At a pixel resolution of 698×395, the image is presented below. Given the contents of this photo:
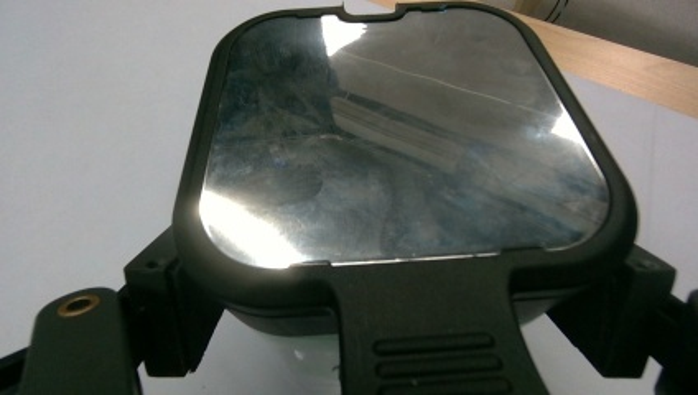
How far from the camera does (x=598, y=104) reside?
19.8 centimetres

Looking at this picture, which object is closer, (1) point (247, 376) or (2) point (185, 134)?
(1) point (247, 376)

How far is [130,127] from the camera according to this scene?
19.1 centimetres

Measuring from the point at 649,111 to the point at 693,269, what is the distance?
0.096 meters

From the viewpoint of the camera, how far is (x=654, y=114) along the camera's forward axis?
19.4 centimetres

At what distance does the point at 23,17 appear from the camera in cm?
25.1

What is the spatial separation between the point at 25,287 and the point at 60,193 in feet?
0.150

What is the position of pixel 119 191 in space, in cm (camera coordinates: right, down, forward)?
(-10.8, -0.3, 16.8)

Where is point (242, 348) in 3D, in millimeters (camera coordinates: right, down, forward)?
(-38, 54, 128)

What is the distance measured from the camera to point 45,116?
19.7 cm

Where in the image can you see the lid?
(395, 140)

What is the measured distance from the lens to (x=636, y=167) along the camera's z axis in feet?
0.570

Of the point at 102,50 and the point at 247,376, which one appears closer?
the point at 247,376

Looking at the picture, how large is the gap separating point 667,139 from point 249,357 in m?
0.225

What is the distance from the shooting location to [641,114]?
19.3 centimetres

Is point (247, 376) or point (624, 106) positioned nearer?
point (247, 376)

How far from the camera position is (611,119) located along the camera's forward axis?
0.192 meters

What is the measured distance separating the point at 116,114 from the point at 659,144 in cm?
28.8
